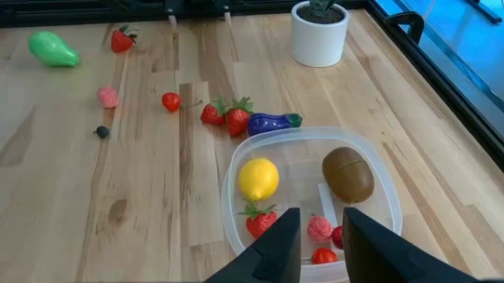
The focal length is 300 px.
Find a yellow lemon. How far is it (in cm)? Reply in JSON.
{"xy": [259, 175], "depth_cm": 32.7}
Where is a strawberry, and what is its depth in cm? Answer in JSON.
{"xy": [240, 111], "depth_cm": 40.0}
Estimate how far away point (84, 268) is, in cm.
28.6
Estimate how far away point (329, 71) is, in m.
0.527
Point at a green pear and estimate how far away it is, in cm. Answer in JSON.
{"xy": [50, 49], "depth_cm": 45.5}
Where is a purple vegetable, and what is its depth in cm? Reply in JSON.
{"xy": [264, 122], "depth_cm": 39.3}
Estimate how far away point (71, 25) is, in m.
0.567
